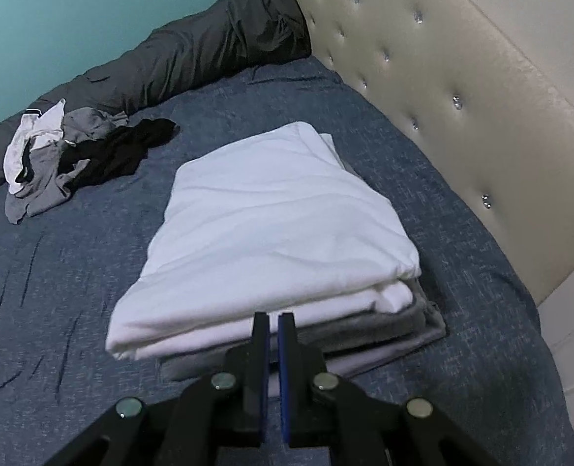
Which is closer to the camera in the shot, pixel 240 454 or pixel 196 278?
pixel 196 278

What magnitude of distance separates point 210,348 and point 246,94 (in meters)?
0.738

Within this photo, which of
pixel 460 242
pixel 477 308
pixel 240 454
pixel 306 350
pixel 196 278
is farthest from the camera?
pixel 460 242

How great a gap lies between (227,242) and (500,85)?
33.6 cm

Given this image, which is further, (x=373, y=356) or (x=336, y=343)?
(x=373, y=356)

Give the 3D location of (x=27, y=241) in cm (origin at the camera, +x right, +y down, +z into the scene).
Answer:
(-69.3, 1.4, 59.1)

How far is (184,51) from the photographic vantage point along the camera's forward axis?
2.607 feet

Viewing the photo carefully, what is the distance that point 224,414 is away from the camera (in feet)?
0.225

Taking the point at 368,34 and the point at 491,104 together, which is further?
the point at 368,34

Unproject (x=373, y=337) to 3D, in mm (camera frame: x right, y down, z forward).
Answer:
(73, 87, 235)

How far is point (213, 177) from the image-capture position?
362 mm

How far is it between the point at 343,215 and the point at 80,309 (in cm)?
48.1

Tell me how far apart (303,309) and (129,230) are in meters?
0.467

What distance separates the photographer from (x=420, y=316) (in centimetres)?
23.7

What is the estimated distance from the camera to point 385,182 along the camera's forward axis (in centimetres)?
44.5

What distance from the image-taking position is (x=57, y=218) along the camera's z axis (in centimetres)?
61.9

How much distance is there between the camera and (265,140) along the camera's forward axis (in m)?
0.370

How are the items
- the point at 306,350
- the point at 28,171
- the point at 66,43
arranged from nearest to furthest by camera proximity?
the point at 306,350, the point at 28,171, the point at 66,43

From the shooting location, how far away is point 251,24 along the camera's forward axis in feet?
2.415

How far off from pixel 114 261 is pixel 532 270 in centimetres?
65.4

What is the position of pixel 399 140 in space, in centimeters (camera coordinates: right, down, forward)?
(20.0, -16.4, 49.5)

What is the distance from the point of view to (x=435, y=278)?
12.93 inches

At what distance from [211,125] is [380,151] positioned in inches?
17.14
